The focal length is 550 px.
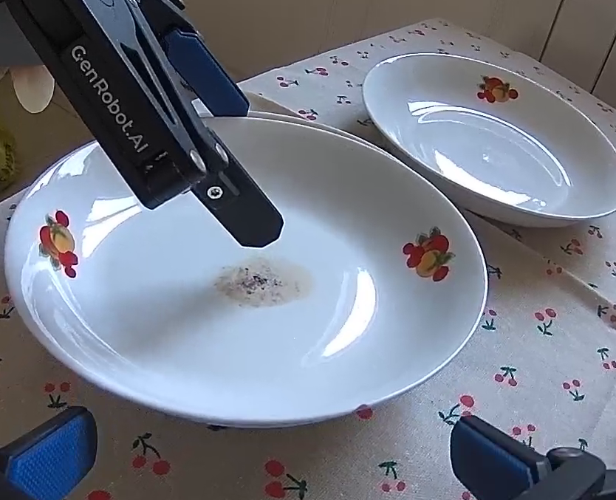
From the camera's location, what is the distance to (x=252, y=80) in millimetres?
376

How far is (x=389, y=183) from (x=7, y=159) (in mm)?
1027

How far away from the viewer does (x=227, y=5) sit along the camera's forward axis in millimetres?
1007

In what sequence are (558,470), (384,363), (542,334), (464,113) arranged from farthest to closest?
(464,113)
(542,334)
(384,363)
(558,470)

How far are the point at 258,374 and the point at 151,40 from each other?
109 millimetres

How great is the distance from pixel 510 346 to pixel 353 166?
108 mm

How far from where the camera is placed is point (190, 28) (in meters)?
0.24

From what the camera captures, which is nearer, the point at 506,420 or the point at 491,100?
the point at 506,420

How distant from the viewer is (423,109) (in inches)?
14.58

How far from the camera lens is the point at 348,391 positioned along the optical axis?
0.500 feet

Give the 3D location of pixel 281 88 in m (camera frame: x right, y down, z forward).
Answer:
(-0.018, -0.111, 0.370)

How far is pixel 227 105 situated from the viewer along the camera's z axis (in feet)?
0.86

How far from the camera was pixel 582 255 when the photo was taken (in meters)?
0.29

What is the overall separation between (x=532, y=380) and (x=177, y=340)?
0.15 m

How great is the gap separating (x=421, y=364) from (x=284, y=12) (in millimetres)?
911

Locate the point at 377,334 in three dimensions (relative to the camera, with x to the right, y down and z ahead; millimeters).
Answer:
(23, 27, 177)

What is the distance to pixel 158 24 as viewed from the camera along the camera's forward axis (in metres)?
0.23

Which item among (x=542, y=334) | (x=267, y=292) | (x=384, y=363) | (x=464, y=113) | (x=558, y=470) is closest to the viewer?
(x=558, y=470)

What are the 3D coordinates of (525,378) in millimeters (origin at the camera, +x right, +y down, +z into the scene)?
(96, 55, 225)

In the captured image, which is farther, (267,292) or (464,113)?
(464,113)

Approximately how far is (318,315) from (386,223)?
50mm

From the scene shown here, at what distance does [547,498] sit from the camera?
2.85 inches

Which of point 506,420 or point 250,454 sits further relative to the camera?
point 506,420
